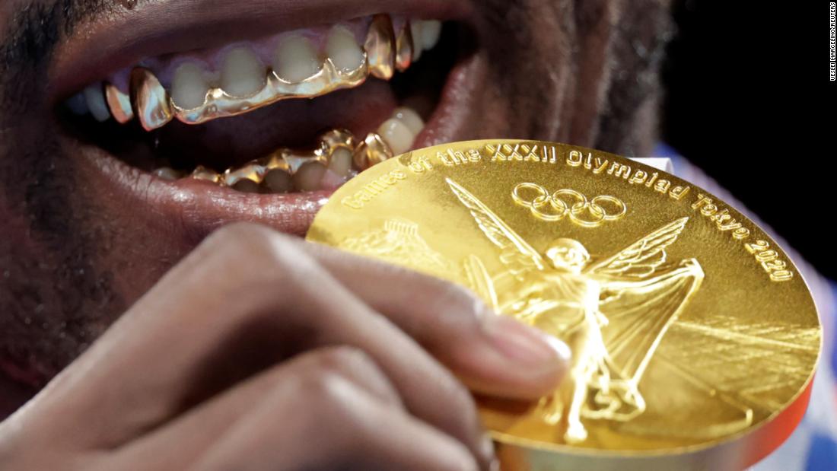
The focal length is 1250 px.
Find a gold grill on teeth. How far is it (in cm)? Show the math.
Position in the image: (273, 90)
Endpoints: (112, 115), (413, 52)
Size in pixels = √((413 - 112)² + (115 - 52)²) = 308 px
Actual size ≈ 4.5 cm
Distance from the camera = focal length · actual size / size in pixels = 1250 · 4.5 / 308 = 18.3 cm
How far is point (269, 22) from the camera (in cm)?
17.6
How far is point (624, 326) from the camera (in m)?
0.132
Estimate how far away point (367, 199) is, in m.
0.142
